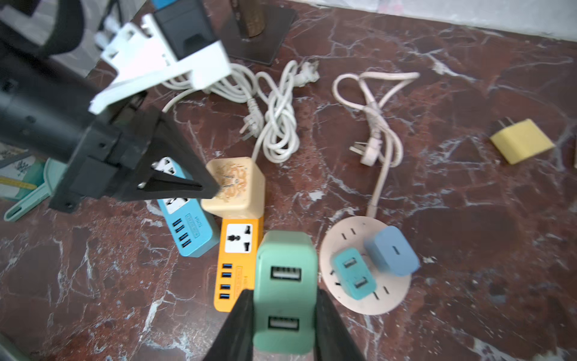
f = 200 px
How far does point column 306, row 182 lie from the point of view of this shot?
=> 12.0 inches
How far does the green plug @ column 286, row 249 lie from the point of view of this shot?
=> 3.2 inches
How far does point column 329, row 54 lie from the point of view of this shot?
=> 14.9 inches
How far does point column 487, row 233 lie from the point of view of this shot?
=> 10.0 inches
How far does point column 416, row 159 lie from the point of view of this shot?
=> 11.6 inches
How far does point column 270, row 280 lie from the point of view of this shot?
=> 3.2 inches
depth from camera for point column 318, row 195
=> 11.7 inches
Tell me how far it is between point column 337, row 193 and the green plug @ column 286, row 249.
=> 9.0 inches
